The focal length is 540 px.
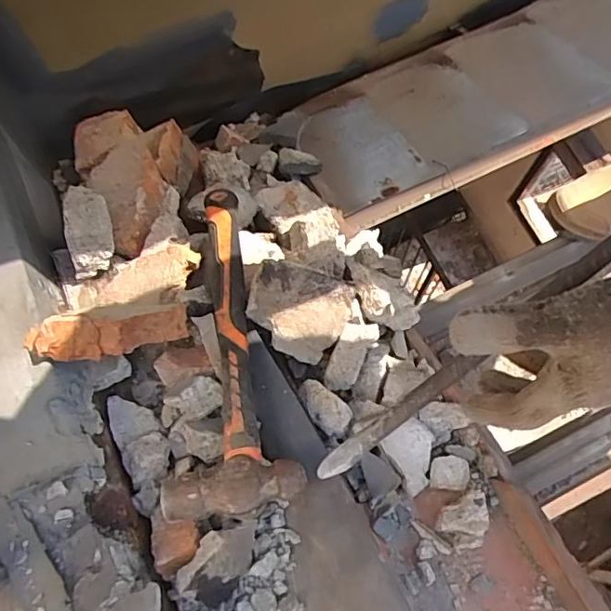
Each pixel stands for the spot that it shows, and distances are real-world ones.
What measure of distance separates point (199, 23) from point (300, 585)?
769 mm

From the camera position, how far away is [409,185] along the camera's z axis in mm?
848

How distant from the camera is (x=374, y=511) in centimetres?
51.3

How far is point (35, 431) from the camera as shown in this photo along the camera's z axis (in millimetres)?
471

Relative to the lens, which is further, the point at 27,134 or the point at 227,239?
the point at 27,134

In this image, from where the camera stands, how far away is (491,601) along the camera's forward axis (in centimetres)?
47.4

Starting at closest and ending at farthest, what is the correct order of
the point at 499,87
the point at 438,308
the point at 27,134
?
the point at 438,308
the point at 27,134
the point at 499,87

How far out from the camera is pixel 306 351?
1.864 ft

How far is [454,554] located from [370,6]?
100.5 centimetres

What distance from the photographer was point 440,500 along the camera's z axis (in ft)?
1.718

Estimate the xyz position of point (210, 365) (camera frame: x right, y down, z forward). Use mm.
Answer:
(-98, 62, 559)

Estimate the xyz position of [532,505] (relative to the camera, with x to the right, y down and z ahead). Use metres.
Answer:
(0.212, 0.187, 0.508)

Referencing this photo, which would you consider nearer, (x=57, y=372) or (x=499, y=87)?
(x=57, y=372)

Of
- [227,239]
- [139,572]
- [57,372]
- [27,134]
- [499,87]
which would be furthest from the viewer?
[499,87]

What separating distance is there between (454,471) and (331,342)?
0.178 meters

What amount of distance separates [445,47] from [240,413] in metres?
0.860

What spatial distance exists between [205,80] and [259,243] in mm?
387

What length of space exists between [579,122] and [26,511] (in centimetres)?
94.4

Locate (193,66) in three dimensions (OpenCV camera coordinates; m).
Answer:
(-0.181, -0.388, 0.880)

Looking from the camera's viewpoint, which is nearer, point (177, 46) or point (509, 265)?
point (509, 265)

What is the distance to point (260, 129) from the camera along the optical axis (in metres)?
0.898

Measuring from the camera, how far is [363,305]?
24.12 inches

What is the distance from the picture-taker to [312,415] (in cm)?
54.3
